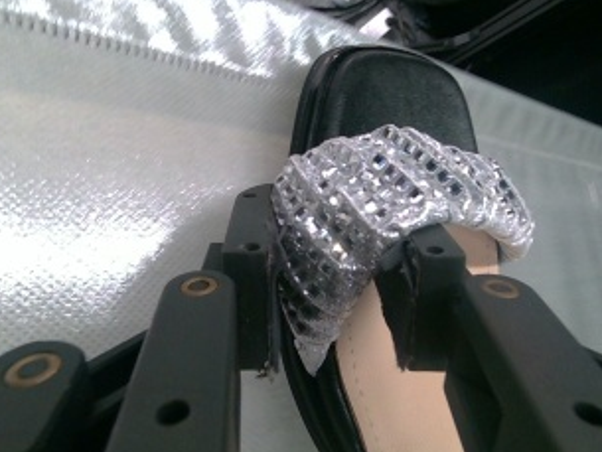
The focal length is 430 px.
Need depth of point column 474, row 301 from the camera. 68 mm
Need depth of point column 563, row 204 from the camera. 234 mm
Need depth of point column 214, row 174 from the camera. 114 mm
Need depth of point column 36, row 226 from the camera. 86 mm
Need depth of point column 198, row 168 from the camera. 111 mm
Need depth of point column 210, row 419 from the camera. 47 mm
